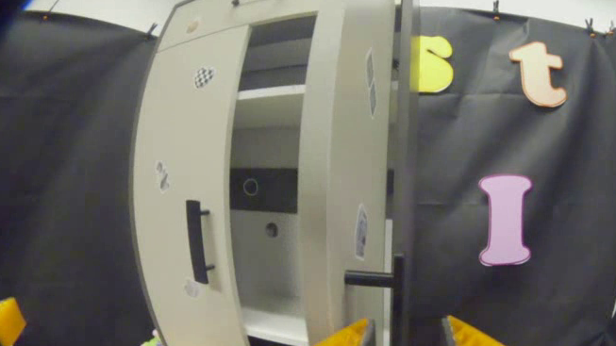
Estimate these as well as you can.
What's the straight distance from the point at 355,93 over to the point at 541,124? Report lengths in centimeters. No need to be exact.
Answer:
85cm
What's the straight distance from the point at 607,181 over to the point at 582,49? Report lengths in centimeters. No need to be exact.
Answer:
55cm
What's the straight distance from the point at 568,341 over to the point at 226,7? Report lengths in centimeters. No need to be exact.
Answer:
146cm
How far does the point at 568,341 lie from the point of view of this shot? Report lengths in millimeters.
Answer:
583mm
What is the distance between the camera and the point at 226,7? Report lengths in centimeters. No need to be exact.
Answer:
50cm
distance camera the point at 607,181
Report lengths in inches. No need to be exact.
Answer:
23in
